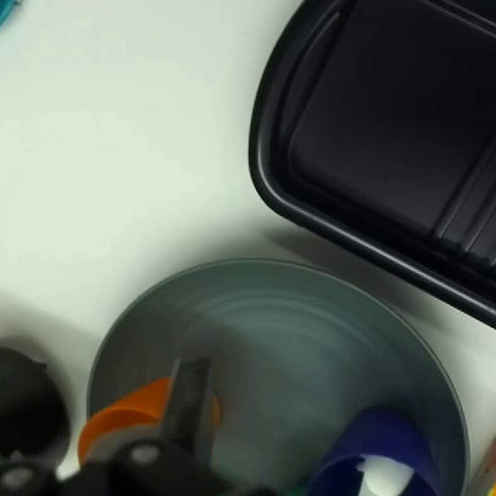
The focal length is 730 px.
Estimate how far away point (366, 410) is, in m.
0.47
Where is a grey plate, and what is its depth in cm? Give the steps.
Location: (316, 353)
Opposite edges: (104, 338), (462, 414)
Apparent size = √((462 - 104)² + (414 - 338)²) = 366 px
Physical size ≈ 23.2 cm
Depth = focal length · physical size / apparent size = 730 · 23.2 / 366 = 46.3 cm
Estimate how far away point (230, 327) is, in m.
0.49
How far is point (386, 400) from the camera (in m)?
0.47
